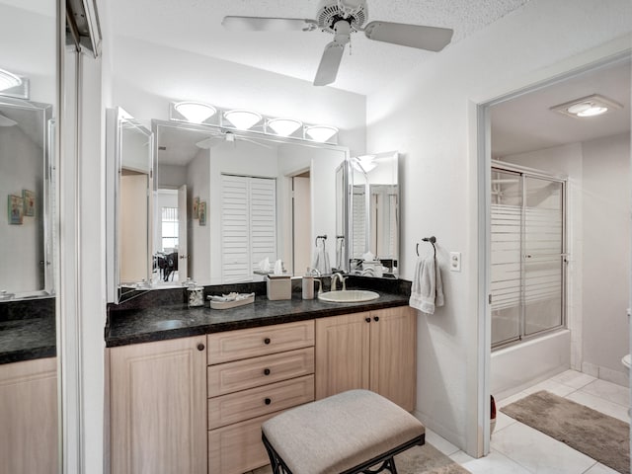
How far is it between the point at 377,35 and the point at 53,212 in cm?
134

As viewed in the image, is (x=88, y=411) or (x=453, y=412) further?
(x=453, y=412)

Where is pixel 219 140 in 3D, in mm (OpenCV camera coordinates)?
(-642, -642, 2211)

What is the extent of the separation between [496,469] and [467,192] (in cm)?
156

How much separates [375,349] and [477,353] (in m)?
0.59

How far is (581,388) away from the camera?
2.83m

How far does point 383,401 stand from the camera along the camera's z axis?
155 cm

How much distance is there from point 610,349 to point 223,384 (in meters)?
3.40

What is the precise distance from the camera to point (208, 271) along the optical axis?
2.16 metres

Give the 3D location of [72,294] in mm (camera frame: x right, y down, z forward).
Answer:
(-881, 209, 1201)

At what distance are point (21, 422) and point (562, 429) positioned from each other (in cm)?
287

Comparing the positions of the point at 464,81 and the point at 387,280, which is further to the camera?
the point at 387,280

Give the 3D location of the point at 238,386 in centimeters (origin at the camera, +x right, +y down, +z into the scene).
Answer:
(-40, 77, 170)

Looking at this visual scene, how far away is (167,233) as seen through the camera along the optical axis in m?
2.04

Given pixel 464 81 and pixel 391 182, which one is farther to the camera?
pixel 391 182

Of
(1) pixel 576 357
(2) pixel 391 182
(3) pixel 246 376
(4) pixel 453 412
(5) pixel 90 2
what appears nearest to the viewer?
(5) pixel 90 2

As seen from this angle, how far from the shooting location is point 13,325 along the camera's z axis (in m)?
0.59

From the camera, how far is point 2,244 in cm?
51

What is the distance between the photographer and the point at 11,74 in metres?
0.50

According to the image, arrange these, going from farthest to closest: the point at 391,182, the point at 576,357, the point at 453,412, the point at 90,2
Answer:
the point at 576,357, the point at 391,182, the point at 453,412, the point at 90,2

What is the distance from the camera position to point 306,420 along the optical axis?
1400mm

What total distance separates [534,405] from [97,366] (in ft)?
9.59

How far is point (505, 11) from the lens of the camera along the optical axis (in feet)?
5.61
